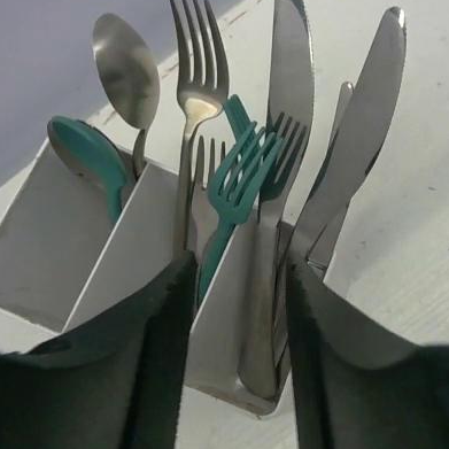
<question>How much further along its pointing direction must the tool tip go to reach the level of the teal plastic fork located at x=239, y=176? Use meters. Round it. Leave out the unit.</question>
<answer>0.07</answer>
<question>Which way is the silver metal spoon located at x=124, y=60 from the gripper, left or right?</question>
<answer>left</answer>
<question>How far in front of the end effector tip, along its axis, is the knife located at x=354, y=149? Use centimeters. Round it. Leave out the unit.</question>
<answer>7</answer>
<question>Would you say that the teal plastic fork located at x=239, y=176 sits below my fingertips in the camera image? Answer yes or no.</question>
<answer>no</answer>
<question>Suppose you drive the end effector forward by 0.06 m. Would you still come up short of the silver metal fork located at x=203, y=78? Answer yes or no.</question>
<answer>yes</answer>
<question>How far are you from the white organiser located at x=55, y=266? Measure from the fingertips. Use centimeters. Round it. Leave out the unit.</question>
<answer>15</answer>
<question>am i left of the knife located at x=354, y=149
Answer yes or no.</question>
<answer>yes</answer>
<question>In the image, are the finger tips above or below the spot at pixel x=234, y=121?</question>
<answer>below</answer>
